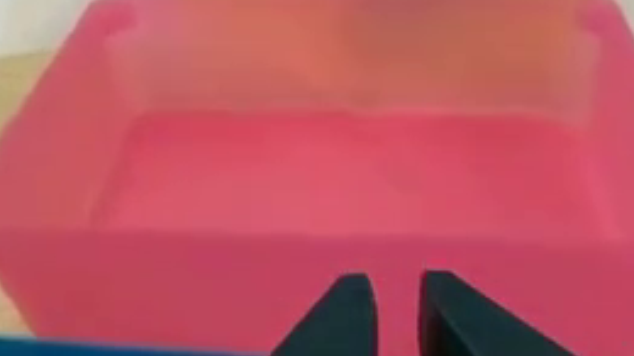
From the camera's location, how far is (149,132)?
1.350ft

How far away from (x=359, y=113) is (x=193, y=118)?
8.8 centimetres

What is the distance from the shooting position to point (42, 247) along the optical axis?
0.849 feet

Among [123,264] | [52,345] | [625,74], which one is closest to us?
[52,345]

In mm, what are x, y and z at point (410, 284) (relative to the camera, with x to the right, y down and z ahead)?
(30, 34, 255)

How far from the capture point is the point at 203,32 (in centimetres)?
40.3

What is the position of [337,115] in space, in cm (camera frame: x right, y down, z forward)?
(1.1, -3.3, 41.8)

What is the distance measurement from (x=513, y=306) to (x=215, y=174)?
0.173 metres

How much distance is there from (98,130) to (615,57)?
241mm

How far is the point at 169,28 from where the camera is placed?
40.2 centimetres

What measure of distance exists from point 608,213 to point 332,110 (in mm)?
151

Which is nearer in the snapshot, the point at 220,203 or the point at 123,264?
the point at 123,264

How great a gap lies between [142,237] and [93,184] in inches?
4.87

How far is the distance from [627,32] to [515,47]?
0.200ft

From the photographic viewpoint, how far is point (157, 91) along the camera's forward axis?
41.9 centimetres

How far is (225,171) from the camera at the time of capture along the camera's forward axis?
0.383m

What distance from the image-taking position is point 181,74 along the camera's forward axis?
1.360 ft

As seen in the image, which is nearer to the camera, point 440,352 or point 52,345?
point 440,352

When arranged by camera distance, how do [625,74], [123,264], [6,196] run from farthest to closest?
[625,74] > [6,196] > [123,264]

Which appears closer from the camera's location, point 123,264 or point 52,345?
point 52,345

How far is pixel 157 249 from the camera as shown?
25.4 centimetres

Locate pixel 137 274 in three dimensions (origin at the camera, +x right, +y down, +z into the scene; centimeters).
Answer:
(-6.0, 3.2, 26.3)

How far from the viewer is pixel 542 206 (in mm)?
355
